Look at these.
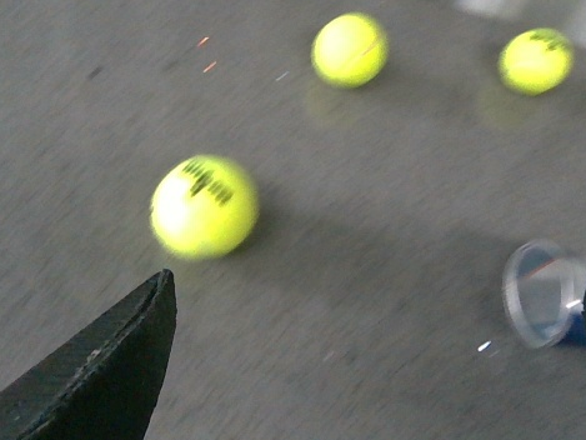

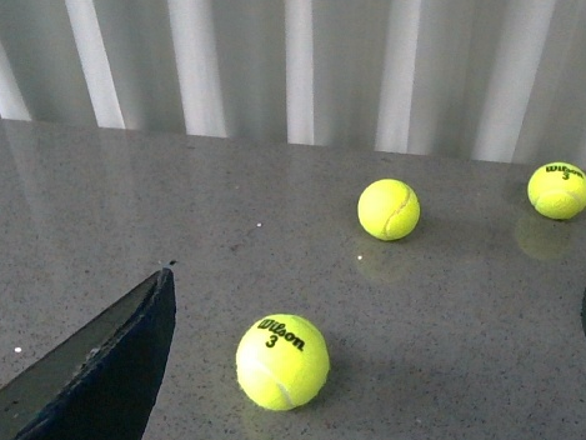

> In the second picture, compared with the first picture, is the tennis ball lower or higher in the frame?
lower
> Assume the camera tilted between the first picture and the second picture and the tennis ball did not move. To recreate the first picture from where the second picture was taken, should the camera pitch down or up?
down
